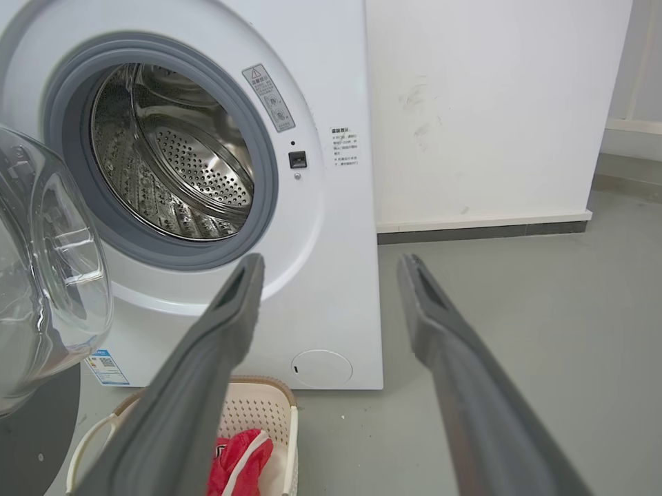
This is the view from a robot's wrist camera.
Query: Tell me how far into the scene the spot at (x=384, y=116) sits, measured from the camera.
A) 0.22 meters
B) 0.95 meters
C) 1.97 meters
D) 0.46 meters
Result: B) 0.95 meters
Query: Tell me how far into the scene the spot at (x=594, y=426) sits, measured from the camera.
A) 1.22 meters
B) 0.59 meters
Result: B) 0.59 meters
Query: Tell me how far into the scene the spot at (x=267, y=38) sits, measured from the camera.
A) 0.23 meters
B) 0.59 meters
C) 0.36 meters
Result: C) 0.36 meters
